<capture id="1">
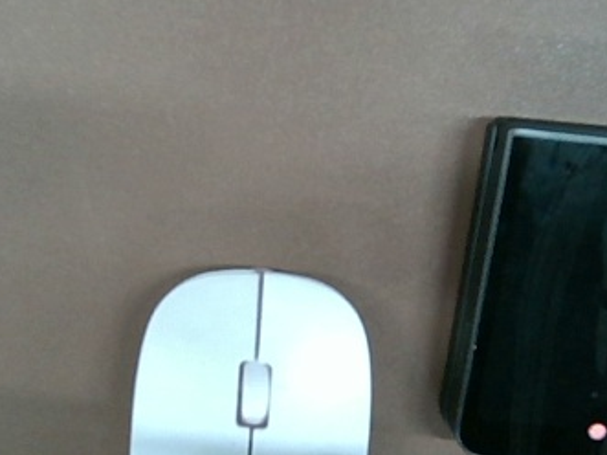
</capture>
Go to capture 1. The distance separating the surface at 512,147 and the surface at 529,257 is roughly 2.6 cm.
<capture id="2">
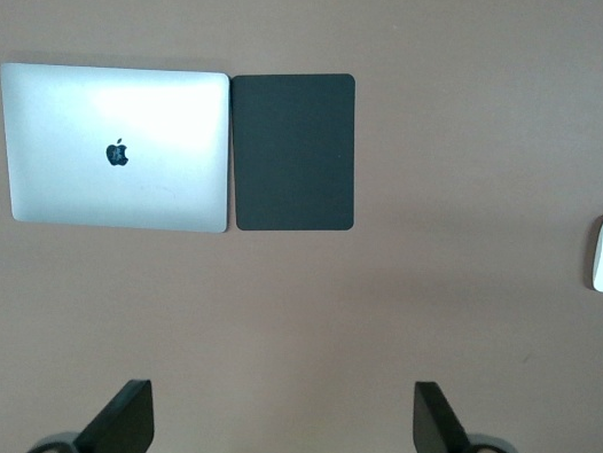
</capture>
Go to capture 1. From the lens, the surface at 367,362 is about 16.2 cm away.
